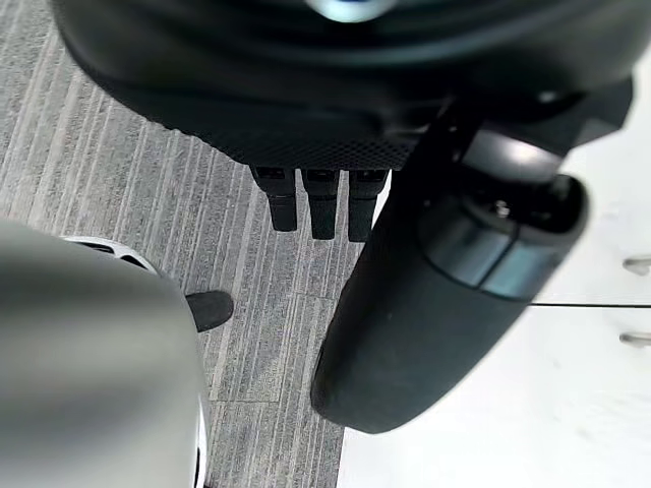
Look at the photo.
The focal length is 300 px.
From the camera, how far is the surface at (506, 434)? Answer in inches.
It's roughly 13.4 inches from the lens.
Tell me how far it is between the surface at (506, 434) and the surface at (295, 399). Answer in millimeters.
Straight line: 399 millimeters.
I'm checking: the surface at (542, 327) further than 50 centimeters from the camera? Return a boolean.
False
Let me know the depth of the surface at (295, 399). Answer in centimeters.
Estimated at 61.4 centimeters.
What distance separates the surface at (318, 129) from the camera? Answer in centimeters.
Roughly 6.1 centimeters.
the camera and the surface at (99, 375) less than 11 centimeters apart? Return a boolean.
False
